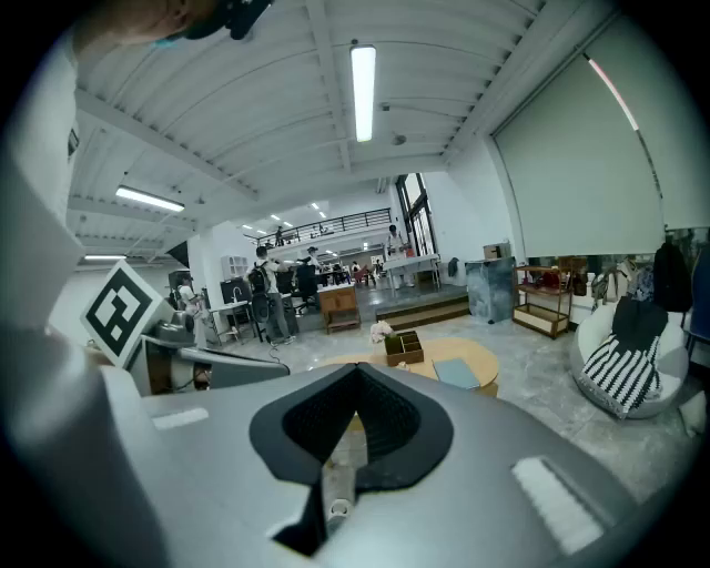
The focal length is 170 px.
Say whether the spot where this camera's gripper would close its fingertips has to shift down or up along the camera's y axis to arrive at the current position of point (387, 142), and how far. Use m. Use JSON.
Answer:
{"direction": "up", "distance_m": 2.143}

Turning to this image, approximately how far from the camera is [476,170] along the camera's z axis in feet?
5.956

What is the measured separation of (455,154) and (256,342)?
476.3cm

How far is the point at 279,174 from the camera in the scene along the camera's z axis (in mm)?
2382

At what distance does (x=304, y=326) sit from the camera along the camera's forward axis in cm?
305.8

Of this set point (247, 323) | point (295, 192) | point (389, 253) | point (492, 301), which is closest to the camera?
point (492, 301)

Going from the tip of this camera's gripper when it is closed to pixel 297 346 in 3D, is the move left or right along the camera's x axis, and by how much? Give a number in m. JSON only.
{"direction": "left", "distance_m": 0.875}

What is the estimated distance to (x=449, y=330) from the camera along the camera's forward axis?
1896 millimetres

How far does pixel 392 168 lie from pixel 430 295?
7.580 feet

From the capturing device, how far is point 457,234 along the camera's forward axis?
2.753 meters

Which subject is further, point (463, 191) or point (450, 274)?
point (450, 274)

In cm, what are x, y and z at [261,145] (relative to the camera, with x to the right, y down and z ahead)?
(-122.0, -175.5, 161.7)

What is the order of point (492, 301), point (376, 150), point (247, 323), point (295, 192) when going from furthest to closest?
point (247, 323) → point (295, 192) → point (376, 150) → point (492, 301)

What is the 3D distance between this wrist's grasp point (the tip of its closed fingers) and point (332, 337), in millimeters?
2528

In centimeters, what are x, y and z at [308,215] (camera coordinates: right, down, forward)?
(-133.8, -188.5, 441.6)

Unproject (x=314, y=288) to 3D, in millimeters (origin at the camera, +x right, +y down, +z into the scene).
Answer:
(-915, 127, 3563)

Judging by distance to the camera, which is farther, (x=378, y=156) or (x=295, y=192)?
(x=295, y=192)

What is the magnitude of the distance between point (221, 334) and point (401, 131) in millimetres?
4789

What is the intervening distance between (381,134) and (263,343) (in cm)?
379.3

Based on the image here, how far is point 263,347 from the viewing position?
2.480 metres

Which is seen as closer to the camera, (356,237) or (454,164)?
(454,164)

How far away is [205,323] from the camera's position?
2709mm

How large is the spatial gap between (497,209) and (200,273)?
18.122 feet

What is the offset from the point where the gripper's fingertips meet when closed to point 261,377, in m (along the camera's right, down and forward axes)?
(-0.068, 0.021, 0.005)

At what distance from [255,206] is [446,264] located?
4047 mm

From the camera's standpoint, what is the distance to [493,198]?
5.607ft

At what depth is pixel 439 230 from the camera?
10.978ft
